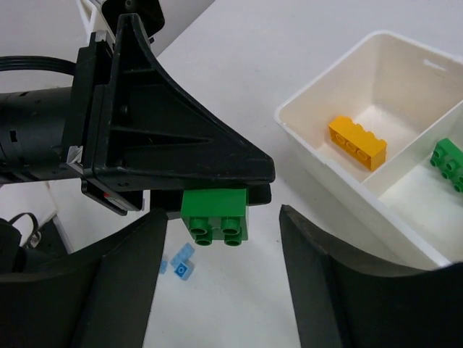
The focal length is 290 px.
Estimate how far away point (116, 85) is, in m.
0.142
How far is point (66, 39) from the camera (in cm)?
55.1
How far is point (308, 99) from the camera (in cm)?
29.1
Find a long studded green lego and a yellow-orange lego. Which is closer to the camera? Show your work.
Long studded green lego: pixel (447, 156), depth: about 25.9 cm
Yellow-orange lego: pixel (349, 135), depth: about 30.4 cm
Comparison: 25.9 < 30.4
Closer: long studded green lego
